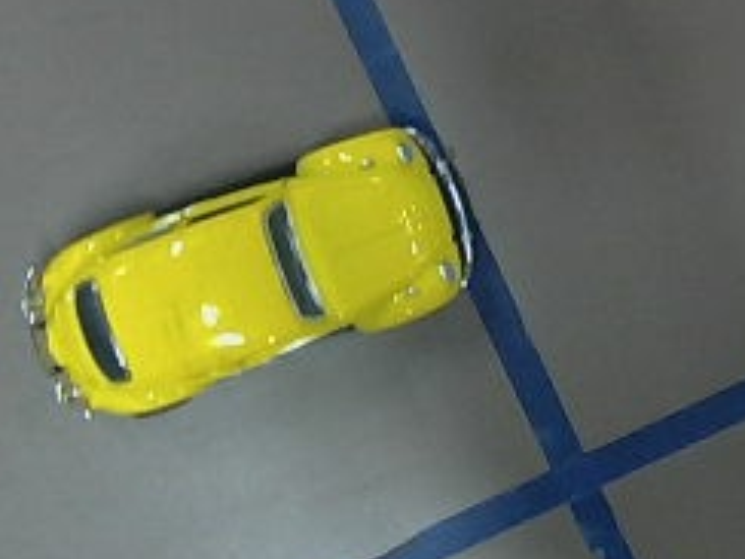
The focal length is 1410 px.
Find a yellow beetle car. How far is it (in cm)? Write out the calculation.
Position in the image: (169, 303)
Opposite edges: (39, 350), (462, 200)
Span in the image = sqrt((462 - 39)^2 + (350 - 200)^2) = 449 px
Actual span: about 11.1 cm
Distance from the camera = focal length * actual span / span in the image = 1410 * 11.1 / 449 = 34.9 cm
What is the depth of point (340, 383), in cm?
35.7
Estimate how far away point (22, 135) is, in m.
0.350
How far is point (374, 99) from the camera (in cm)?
35.0
